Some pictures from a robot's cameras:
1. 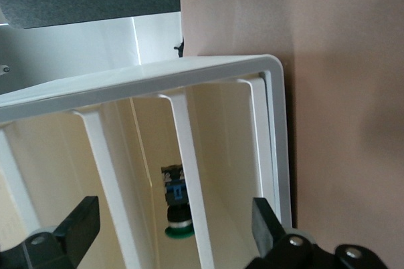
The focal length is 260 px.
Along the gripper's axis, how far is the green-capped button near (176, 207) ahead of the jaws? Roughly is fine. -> approximately 126 mm
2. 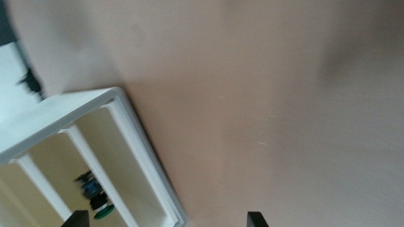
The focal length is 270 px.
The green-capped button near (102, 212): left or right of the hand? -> left
